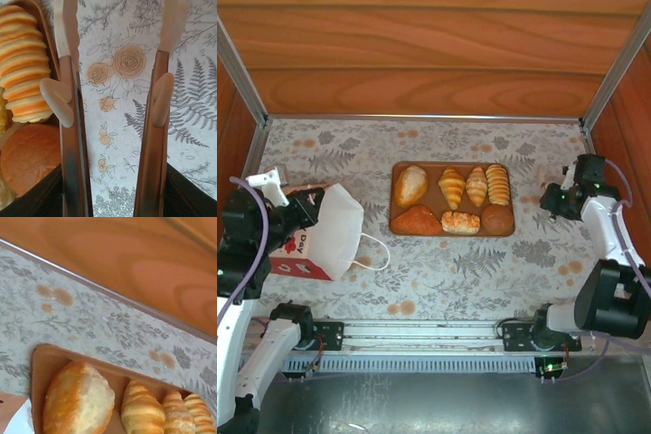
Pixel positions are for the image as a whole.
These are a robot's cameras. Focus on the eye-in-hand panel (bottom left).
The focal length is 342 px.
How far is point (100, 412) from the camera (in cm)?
45.7
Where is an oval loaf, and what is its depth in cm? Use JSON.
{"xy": [77, 402], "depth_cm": 43.8}
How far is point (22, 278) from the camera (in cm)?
58.1
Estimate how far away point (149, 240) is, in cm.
67.7
